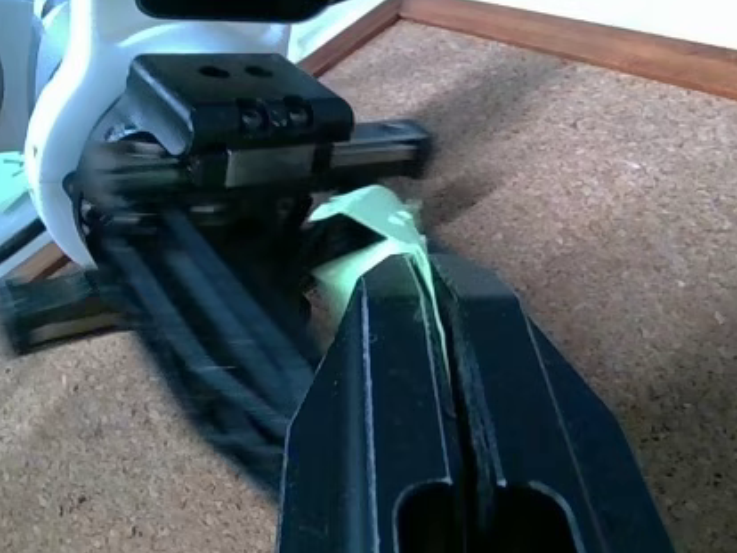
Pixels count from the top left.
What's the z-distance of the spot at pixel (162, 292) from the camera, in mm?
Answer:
around 107 mm
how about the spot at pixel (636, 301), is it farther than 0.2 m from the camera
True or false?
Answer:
false
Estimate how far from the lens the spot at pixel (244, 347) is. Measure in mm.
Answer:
around 99 mm
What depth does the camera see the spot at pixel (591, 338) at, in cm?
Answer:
around 15.8 cm
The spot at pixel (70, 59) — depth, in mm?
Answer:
around 135 mm
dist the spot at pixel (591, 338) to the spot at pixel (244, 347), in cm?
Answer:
around 9.0 cm
